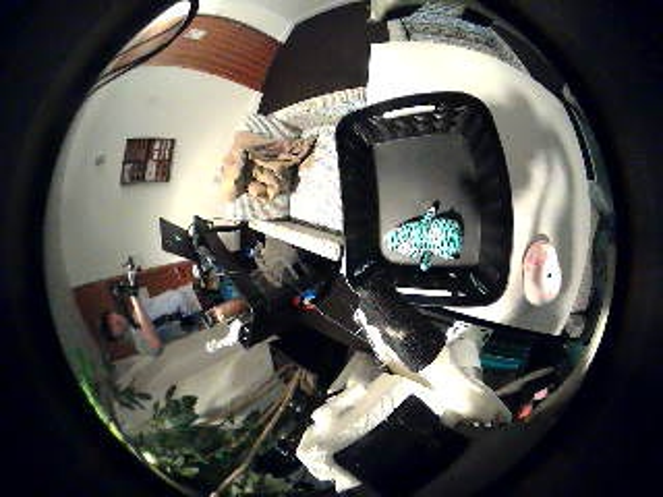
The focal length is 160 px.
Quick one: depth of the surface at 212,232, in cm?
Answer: About 96.8cm.
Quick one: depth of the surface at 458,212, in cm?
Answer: About 27.5cm.
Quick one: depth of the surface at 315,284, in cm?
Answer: About 102.1cm.
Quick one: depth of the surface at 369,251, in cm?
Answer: About 37.7cm.
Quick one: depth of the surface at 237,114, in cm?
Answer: About 163.5cm.
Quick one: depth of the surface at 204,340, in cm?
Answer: About 163.4cm.
